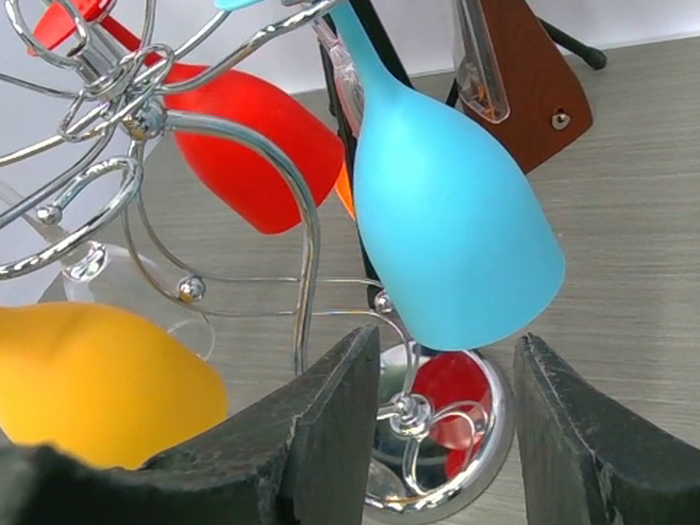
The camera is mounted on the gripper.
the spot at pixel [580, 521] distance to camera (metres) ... 0.065
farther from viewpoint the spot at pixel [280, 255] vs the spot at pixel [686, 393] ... spot at pixel [280, 255]
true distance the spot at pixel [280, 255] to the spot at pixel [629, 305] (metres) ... 0.381
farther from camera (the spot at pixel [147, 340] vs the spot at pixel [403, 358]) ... spot at pixel [403, 358]
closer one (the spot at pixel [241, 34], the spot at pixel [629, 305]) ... spot at pixel [629, 305]
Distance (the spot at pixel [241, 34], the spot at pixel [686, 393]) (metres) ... 0.754
